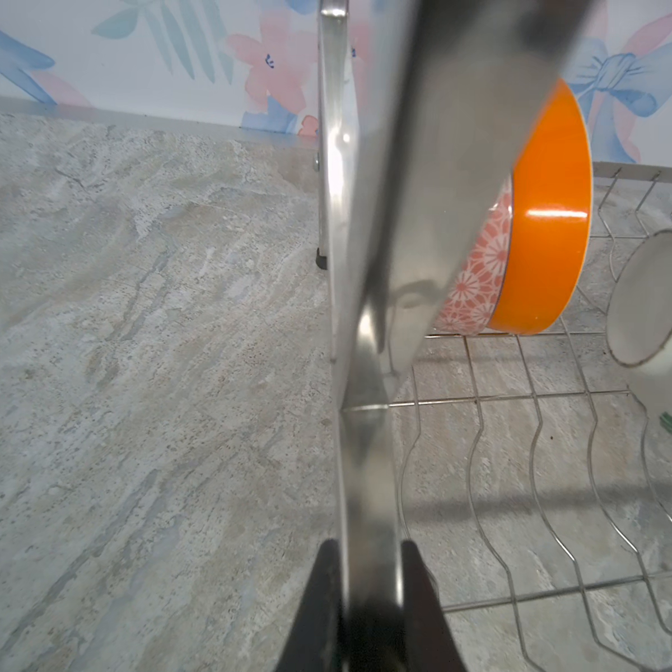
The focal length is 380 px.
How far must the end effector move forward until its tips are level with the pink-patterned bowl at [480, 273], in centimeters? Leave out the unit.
8.3
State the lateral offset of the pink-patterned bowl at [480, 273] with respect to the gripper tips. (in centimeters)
4.2 right
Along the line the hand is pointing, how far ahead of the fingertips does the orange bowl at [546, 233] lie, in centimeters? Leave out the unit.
8.5
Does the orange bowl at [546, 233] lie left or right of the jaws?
right
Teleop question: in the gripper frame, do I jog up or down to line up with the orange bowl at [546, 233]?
up
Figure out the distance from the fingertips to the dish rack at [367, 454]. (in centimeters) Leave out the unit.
3.3
